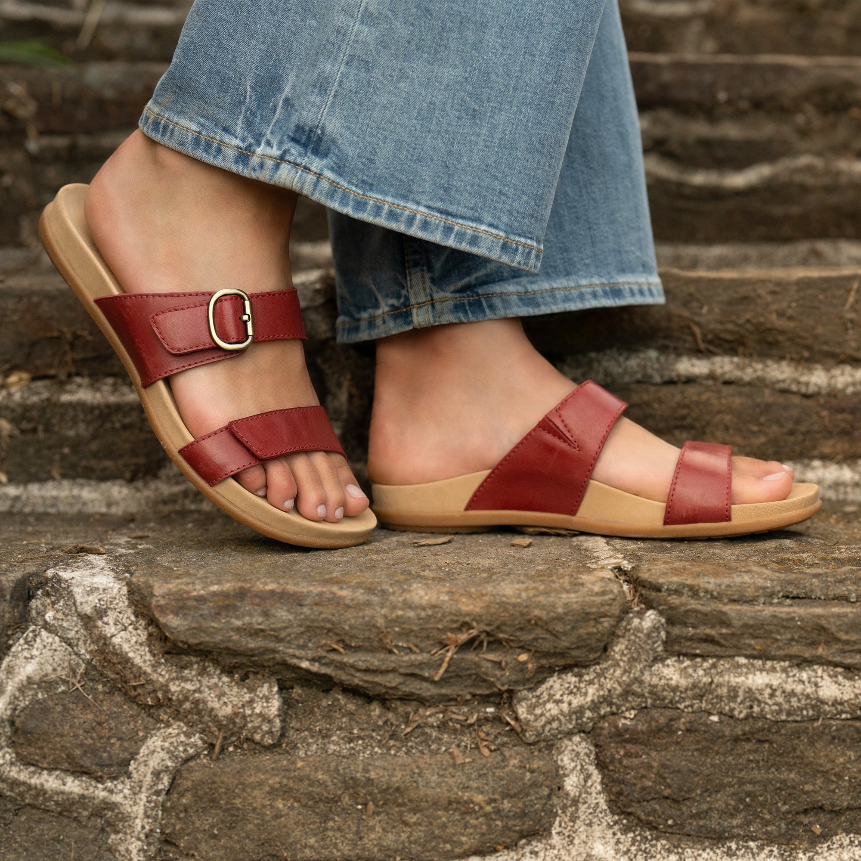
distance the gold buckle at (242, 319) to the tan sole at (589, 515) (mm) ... 228
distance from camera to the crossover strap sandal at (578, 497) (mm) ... 611
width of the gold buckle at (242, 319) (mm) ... 25
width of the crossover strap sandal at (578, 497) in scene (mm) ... 86
